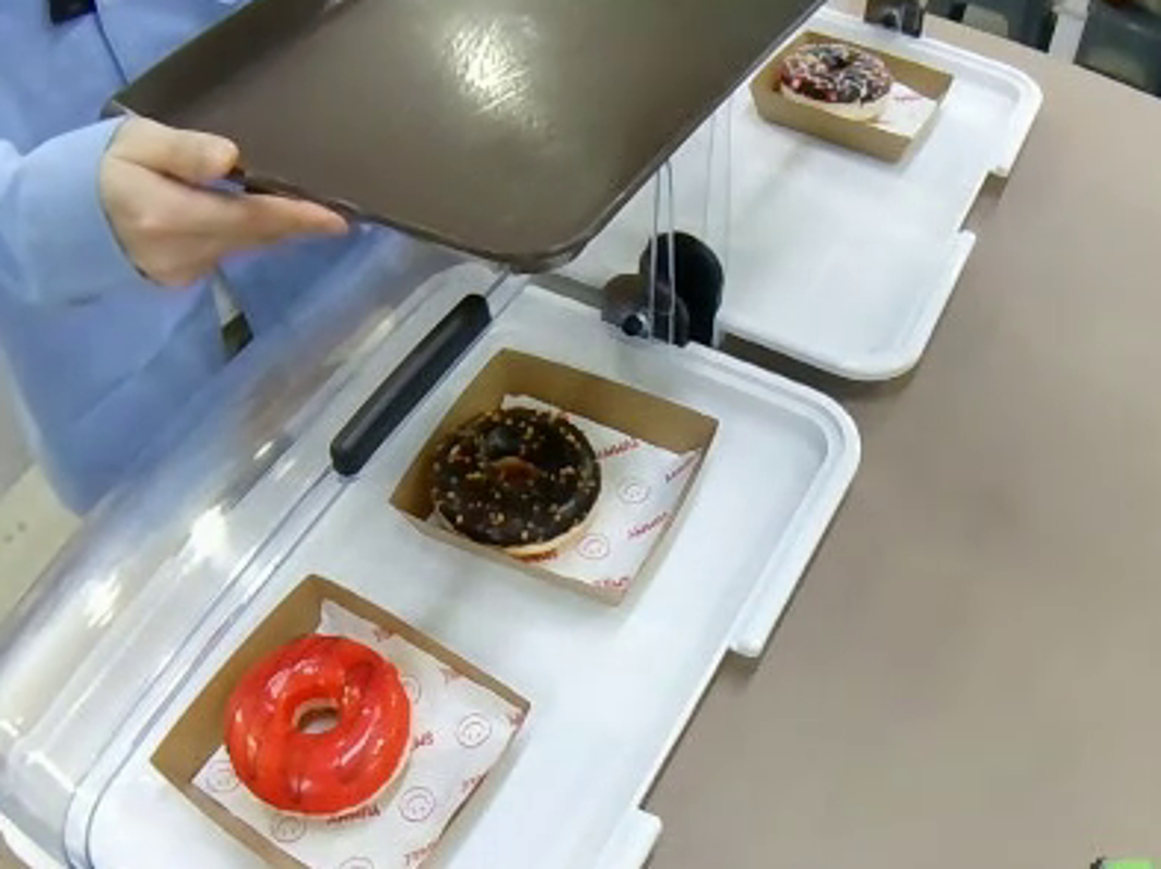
Would turning the camera right swing it toward or away from the dark sprinkled donut at pixel (x=829, y=72)?
a) away from b) toward
Answer:
b
If a vertical line swept across the image from left to right, which would it hit last: the red donut at pixel (x=310, y=770) or the dark sprinkled donut at pixel (x=829, y=72)?
a) the dark sprinkled donut b) the red donut
Answer:
a
If someone wrongly assumed the dark sprinkled donut at pixel (x=829, y=72) and the red donut at pixel (x=310, y=770) were equally far from the camera, would they overestimate or underestimate how big the red donut at pixel (x=310, y=770) is compared with the dark sprinkled donut at pixel (x=829, y=72)?
a) underestimate b) overestimate
Answer:
b
Would the red donut at pixel (x=310, y=770) have a smaller row number than the dark sprinkled donut at pixel (x=829, y=72) in an image array where row 0 is the top?
a) no b) yes
Answer:
a
Trimming a strip off just one side edge, which side, right or left, would you crop to cut out the chocolate donut at pixel (x=514, y=478) but keep the red donut at pixel (x=310, y=770)?
a) right b) left
Answer:
a
Assuming they are the same real size, which would fill less of this camera's frame, the dark sprinkled donut at pixel (x=829, y=72) or the red donut at pixel (x=310, y=770)?
a) the dark sprinkled donut b) the red donut
Answer:
a
